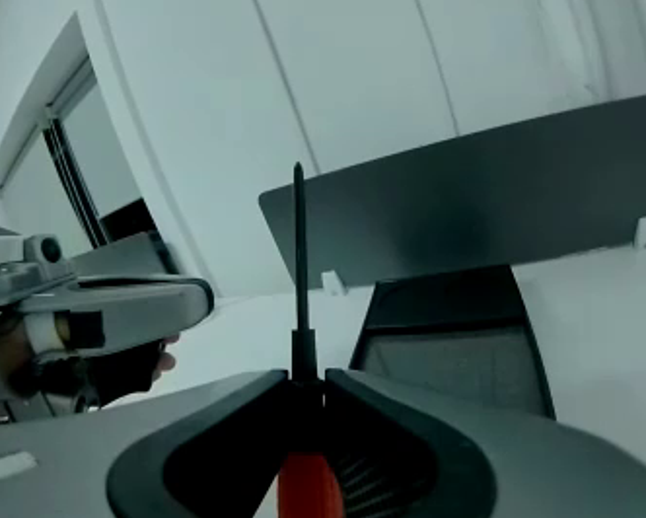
**Estimate the camera's range to the spot at pixel (111, 125). Report lengths in meters.**
0.961 m

**If you measured from the camera, would the spot at pixel (417, 78) or the spot at pixel (306, 314) be closer?**
the spot at pixel (306, 314)

**0.22 m — is the spot at pixel (522, 217) closer than that to the camera?**
nope

**From this vantage point, how far off is the spot at pixel (456, 145)? Report lengths in meters.**
0.409 m

**Range to the spot at pixel (380, 388)? Report lengths in meters.**
0.095 m

**How far is the spot at pixel (559, 258) from me, looking through this camera? Report lengths in meters.**
0.451 m

**Distance of the spot at pixel (111, 125) relative to the spot at pixel (417, 78)? Report lengths in meters.**
1.170 m

**Estimate the true distance between the spot at pixel (380, 388) and the spot at pixel (456, 145). Report lengths in meters.**
0.423 m

